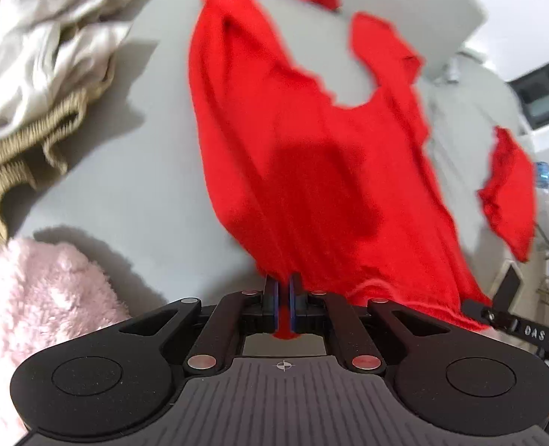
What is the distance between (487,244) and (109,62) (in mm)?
634

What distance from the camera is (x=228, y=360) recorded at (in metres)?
0.064

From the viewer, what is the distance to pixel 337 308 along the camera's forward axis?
3.57 inches

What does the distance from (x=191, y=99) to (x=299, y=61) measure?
0.613ft

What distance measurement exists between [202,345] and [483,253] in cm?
54.1

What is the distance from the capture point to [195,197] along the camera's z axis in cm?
23.6

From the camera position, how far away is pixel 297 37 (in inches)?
14.50

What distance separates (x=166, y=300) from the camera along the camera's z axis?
20.4 centimetres

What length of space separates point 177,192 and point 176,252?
5.2cm

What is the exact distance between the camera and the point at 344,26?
0.439 metres

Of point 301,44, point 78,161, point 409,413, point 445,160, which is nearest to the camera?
point 409,413

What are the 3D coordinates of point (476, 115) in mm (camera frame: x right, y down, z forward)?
(466, -248, 481)

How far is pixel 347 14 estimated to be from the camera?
0.452m

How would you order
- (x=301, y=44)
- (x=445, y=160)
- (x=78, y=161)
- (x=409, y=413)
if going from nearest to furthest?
1. (x=409, y=413)
2. (x=78, y=161)
3. (x=301, y=44)
4. (x=445, y=160)

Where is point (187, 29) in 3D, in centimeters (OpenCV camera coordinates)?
(-11.7, -25.2, 28.7)

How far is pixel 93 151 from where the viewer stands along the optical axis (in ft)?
0.658

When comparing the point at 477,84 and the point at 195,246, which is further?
the point at 477,84

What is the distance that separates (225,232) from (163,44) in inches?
9.62

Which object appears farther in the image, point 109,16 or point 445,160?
point 445,160

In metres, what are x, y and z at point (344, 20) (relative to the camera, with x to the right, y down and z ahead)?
(0.141, -0.420, 0.449)

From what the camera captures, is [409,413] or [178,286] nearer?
[409,413]

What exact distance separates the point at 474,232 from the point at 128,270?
20.95 inches

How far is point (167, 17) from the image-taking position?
27.8 cm
